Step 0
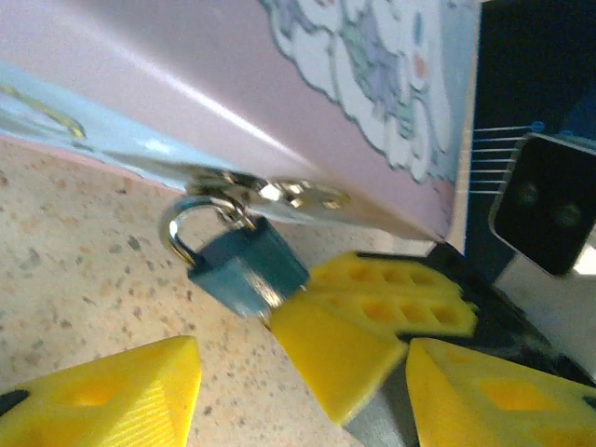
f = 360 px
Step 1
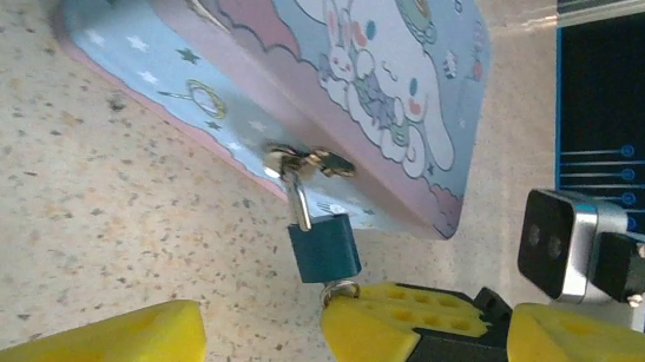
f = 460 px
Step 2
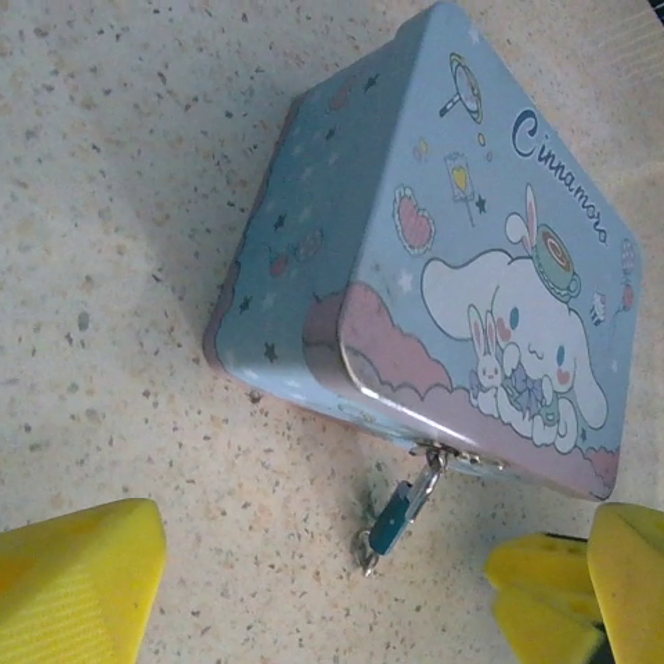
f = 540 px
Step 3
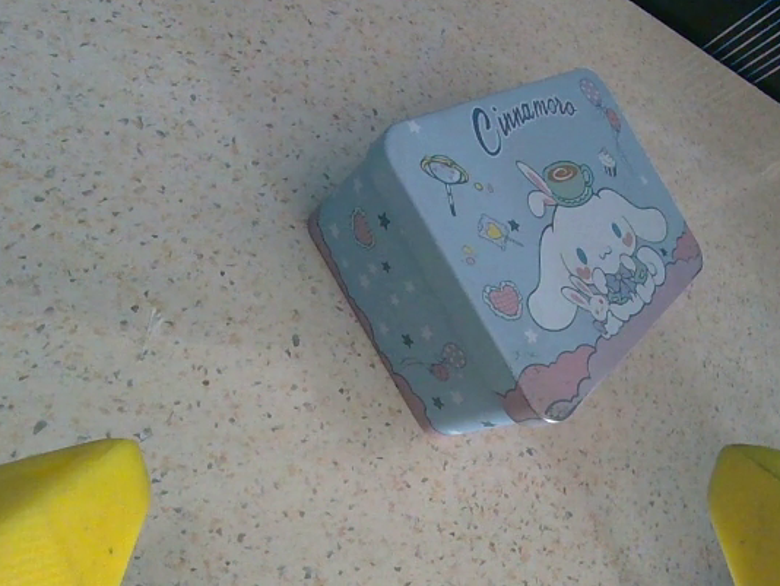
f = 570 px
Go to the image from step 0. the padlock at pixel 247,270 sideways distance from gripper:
left: 1.4 centimeters
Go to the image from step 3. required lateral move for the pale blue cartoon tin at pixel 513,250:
right
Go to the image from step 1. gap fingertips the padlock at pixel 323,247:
8.3 centimeters
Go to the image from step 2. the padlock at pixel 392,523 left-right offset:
right: 0.7 centimeters
